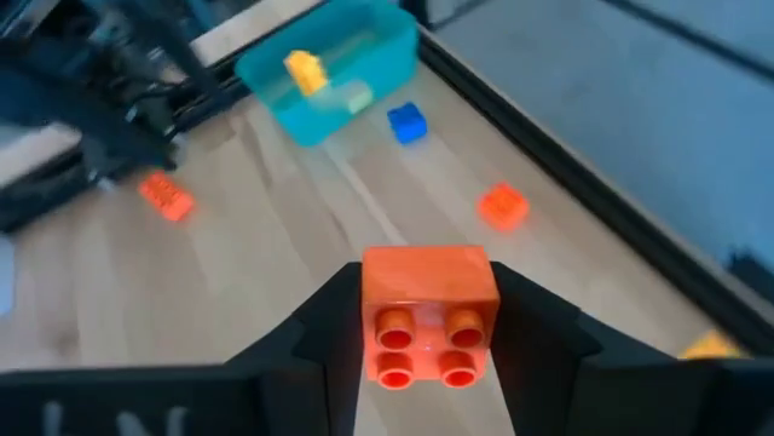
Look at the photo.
<question>Can I get the width of the blue block at (406, 119)?</question>
<answer>Around 0.036 m.</answer>
<question>Which of these two is further from the camera: the orange-red block at (431, 297), the blue block at (406, 119)?</question>
<answer>The blue block.</answer>
<question>depth from camera for the yellow block at (302, 64)</question>
<answer>Around 0.433 m.</answer>
